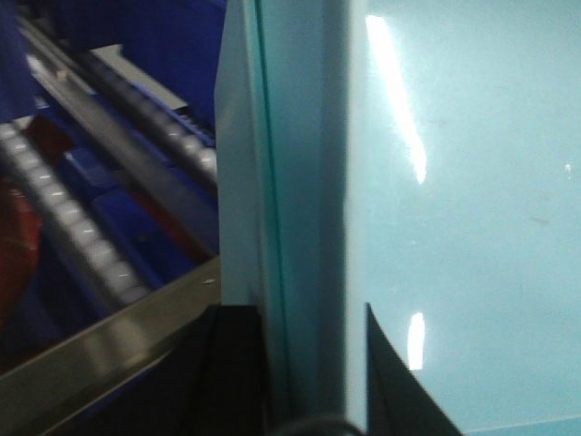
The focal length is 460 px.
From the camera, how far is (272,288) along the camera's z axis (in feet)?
0.311

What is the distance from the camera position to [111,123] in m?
0.628

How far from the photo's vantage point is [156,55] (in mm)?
648

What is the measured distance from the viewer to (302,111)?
84 mm

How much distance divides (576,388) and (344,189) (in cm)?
19.9

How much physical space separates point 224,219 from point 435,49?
10.5 centimetres

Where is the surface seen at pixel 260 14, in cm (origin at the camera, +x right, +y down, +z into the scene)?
(-0.6, -4.4, 9.8)

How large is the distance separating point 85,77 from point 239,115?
69.8cm

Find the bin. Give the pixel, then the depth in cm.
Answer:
[299, 136], 8.6 cm

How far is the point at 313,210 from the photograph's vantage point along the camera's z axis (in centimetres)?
8.0

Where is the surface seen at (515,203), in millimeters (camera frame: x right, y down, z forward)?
(93, -6, 195)

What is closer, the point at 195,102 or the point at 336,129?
the point at 336,129

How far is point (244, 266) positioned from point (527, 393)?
5.85 inches

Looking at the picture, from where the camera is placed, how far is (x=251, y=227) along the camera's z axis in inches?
4.53

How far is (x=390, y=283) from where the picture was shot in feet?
0.562

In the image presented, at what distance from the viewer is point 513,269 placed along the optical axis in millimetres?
195

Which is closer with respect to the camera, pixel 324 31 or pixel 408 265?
pixel 324 31
